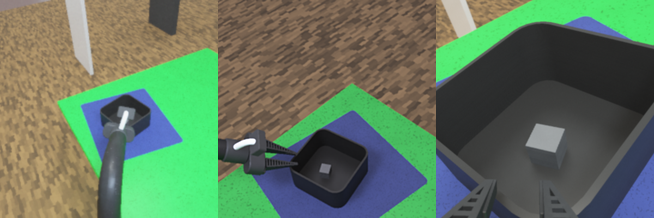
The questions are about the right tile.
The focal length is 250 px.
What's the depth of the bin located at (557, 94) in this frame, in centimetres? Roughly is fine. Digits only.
31

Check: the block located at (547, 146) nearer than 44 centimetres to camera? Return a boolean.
True

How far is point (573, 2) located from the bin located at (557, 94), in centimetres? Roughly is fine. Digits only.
26

